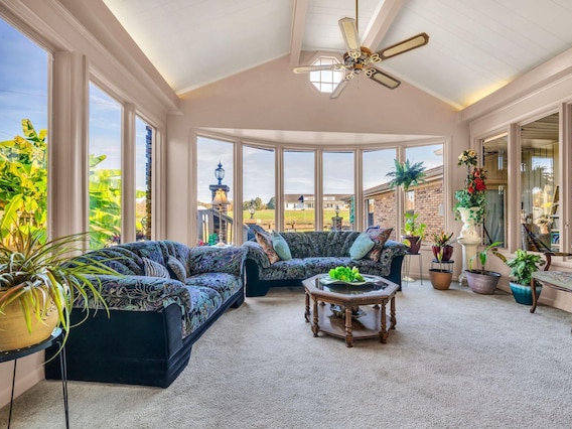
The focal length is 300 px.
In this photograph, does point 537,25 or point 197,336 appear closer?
point 197,336

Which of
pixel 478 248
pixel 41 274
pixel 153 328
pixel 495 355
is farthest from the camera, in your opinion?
pixel 478 248

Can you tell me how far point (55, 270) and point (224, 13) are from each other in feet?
10.3

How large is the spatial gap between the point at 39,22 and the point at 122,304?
2.02 metres

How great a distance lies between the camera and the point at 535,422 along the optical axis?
5.11ft

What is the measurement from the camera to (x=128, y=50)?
3.00 m

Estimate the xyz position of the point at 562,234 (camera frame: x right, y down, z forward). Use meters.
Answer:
(3.31, 0.24, 3.49)

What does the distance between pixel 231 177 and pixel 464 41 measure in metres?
3.85

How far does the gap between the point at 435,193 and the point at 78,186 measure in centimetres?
524

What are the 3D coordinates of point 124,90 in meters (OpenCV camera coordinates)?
(-1.72, -1.33, 3.30)

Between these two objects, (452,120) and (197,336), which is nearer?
(197,336)

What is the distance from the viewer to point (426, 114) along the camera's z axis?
507cm

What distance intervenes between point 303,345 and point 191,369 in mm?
890

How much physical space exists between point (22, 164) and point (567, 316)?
17.0 feet

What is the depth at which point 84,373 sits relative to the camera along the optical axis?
2.02m

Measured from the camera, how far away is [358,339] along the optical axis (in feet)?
8.27

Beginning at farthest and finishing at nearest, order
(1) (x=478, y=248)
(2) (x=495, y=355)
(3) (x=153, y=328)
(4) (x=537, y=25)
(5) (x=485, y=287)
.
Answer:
(1) (x=478, y=248), (5) (x=485, y=287), (4) (x=537, y=25), (2) (x=495, y=355), (3) (x=153, y=328)

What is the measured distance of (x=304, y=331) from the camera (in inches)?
111

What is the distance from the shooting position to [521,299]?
3.60 m

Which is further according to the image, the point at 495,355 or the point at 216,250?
the point at 216,250

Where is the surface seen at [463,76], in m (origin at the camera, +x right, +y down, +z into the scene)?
(2.62, -2.03, 4.34)

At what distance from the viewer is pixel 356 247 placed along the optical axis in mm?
4377

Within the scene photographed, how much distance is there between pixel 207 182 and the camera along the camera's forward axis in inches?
197
